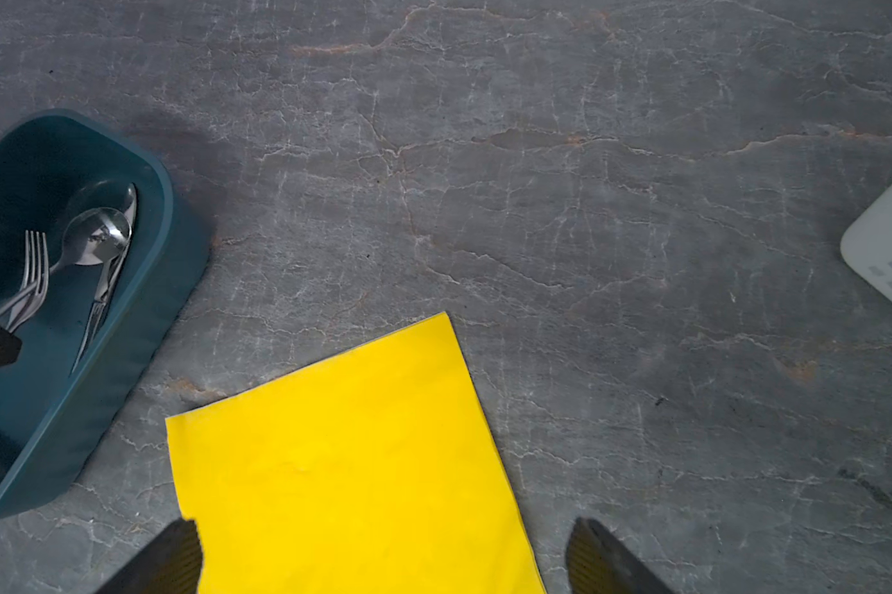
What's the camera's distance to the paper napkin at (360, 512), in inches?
roughly 10.2 in

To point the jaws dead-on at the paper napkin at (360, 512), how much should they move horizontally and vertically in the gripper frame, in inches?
0.4 in to the left and 5.4 in down

